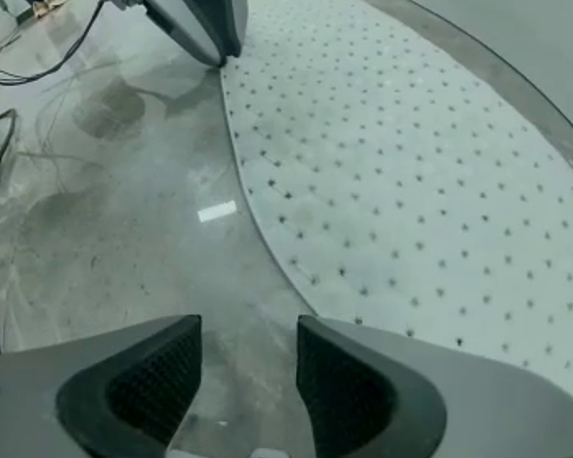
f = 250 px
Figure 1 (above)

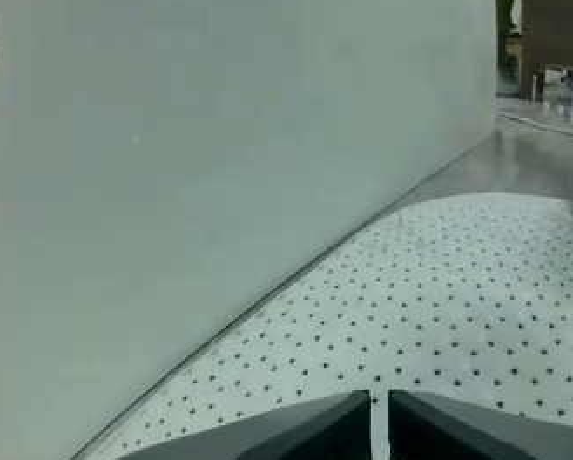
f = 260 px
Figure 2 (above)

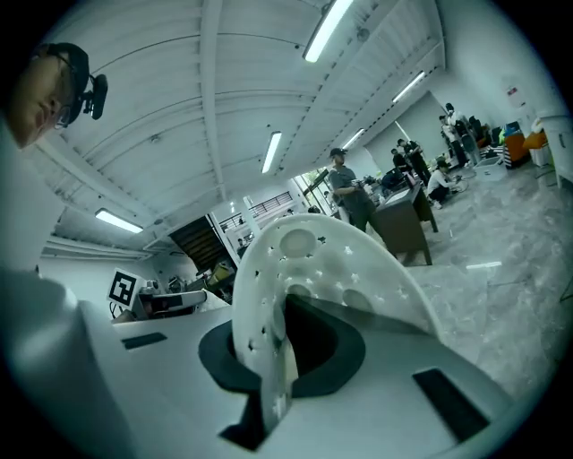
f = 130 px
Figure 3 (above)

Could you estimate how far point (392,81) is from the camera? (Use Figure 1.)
16.6 cm.
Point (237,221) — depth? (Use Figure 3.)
437.7 cm.
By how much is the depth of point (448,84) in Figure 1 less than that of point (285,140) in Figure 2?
6.1 cm.
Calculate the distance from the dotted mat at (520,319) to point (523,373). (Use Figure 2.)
4.1 cm.
